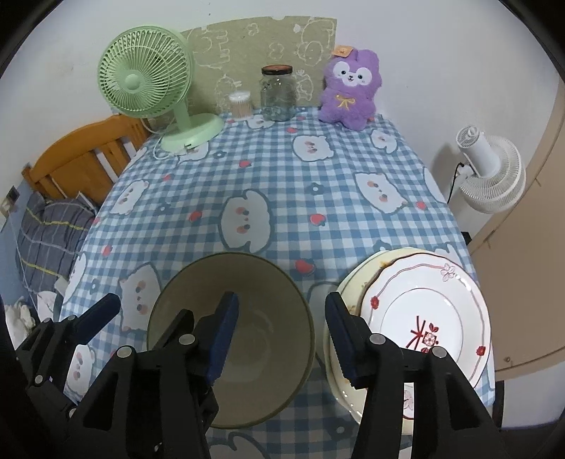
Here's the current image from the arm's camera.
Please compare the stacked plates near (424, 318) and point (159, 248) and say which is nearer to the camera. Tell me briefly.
The stacked plates near (424, 318), it seems.
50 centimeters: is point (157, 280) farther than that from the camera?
nope
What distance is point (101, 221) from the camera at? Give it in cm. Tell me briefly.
Somewhere near 32.7 centimeters.
